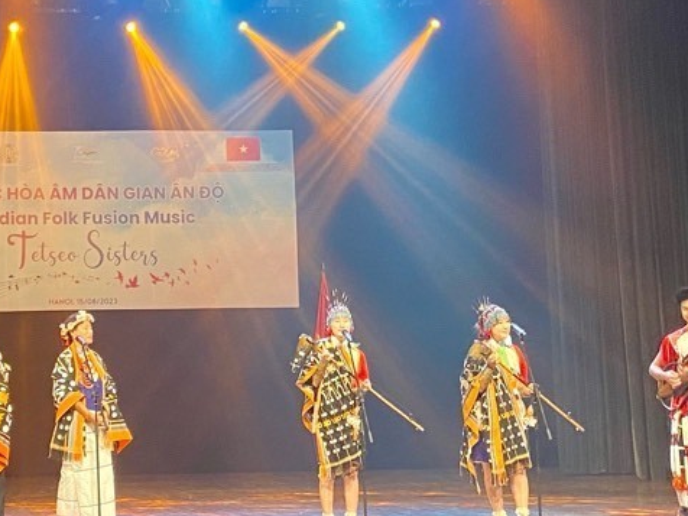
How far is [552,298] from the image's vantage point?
13.0 metres

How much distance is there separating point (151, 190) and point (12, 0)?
231 cm

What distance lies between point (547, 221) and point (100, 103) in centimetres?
489

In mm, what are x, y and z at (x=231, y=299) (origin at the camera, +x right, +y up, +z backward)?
(-1160, -434, -12736)

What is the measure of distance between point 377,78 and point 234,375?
139 inches

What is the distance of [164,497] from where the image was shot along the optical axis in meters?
10.6

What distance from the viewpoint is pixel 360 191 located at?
43.7 feet

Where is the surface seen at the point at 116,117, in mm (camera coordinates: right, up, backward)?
(-2390, 1472, -12914)

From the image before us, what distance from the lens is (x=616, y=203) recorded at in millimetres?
12134

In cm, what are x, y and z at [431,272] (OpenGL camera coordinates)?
(95, -16, -1339)

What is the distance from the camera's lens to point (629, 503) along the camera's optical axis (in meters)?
9.35

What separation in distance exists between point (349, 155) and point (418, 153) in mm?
758

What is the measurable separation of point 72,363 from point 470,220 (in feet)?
22.5

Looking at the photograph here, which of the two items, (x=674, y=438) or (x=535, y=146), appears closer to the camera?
(x=674, y=438)

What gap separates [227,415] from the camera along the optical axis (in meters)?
13.0

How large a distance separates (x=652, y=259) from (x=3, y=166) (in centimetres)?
647

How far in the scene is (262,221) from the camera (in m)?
12.7

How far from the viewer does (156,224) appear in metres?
12.5

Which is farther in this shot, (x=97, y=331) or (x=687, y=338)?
(x=97, y=331)

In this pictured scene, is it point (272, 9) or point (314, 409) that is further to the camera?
point (272, 9)

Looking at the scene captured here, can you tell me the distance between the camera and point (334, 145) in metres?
13.3
